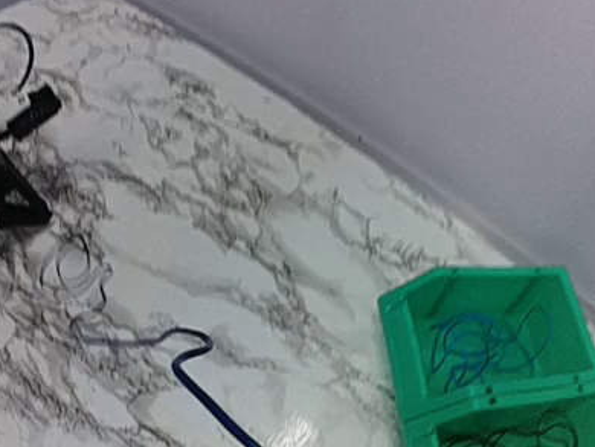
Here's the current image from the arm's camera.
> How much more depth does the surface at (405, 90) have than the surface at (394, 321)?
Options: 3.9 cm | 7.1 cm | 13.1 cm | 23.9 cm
13.1 cm
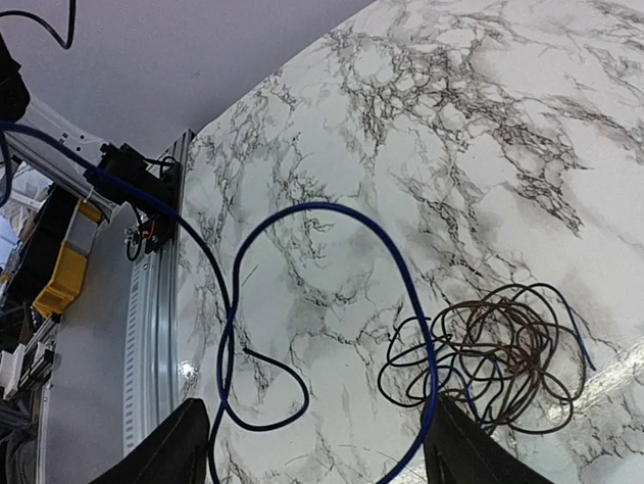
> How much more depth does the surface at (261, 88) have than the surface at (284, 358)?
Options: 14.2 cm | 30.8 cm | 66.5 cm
30.8 cm
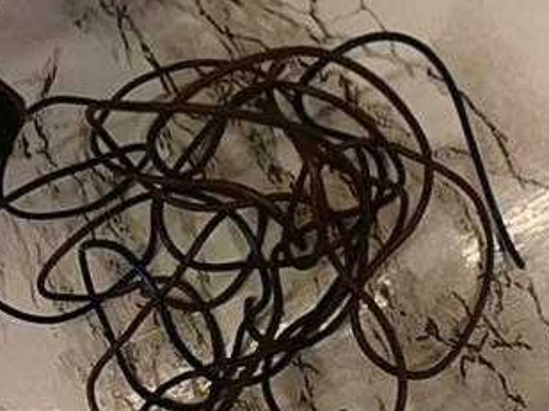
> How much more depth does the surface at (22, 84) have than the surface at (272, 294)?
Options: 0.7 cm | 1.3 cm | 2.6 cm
2.6 cm
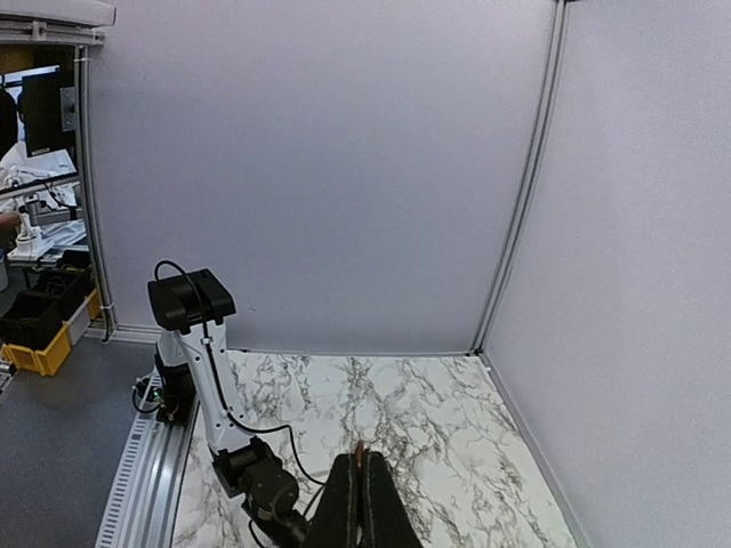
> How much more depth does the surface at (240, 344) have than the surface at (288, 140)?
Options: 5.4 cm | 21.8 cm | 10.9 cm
21.8 cm
